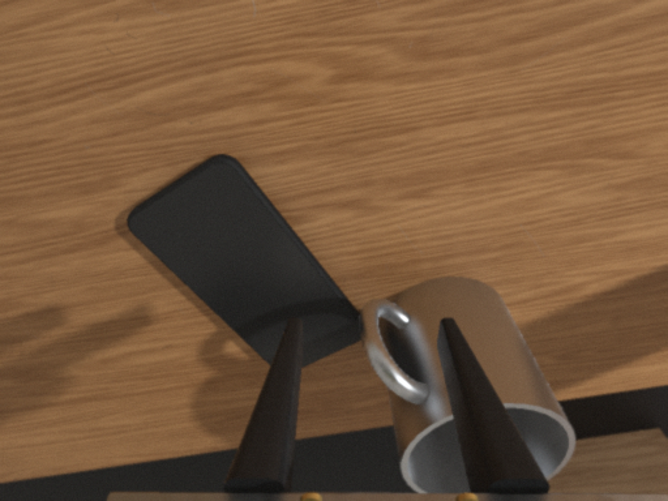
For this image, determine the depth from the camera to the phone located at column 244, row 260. I'd estimate 25.1 cm.
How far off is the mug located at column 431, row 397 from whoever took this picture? Somewhere near 21.4 cm.
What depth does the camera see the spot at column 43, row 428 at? The spot at column 43, row 428 sits about 33.7 cm away.
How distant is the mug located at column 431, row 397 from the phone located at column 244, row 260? Around 12.0 cm.
